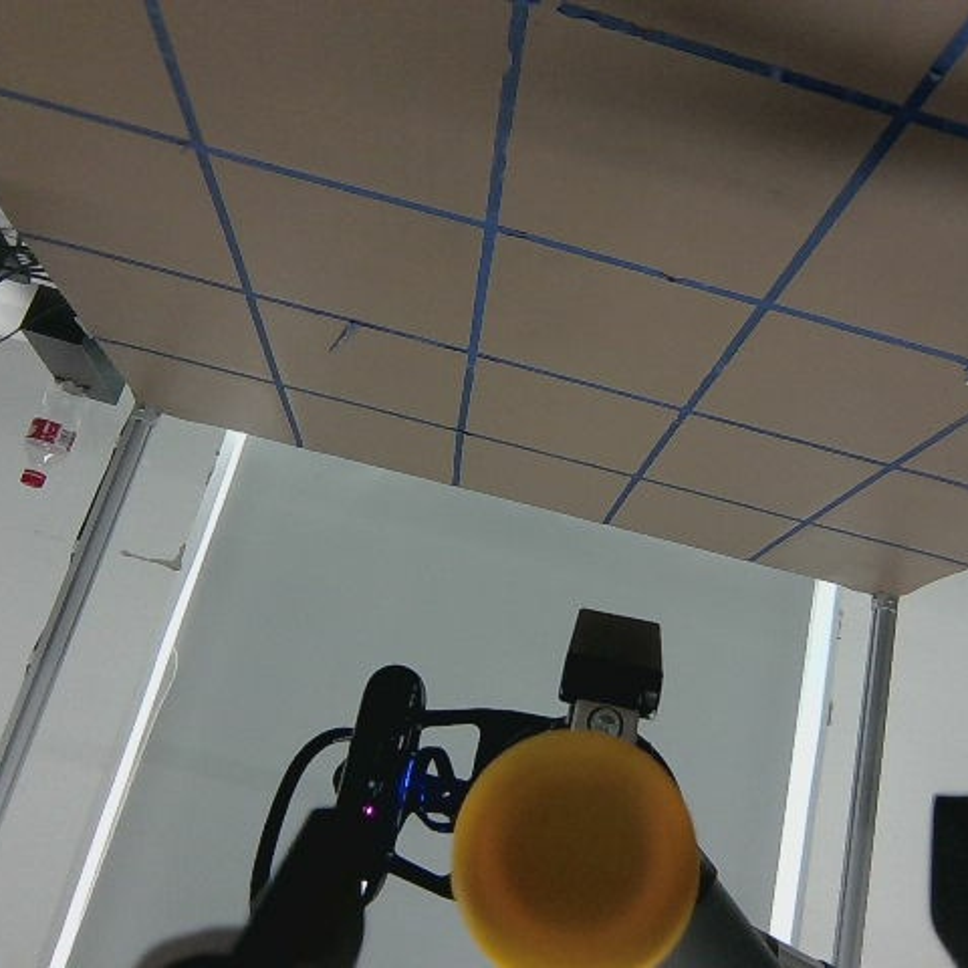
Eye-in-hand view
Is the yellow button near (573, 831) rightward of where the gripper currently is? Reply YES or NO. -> NO
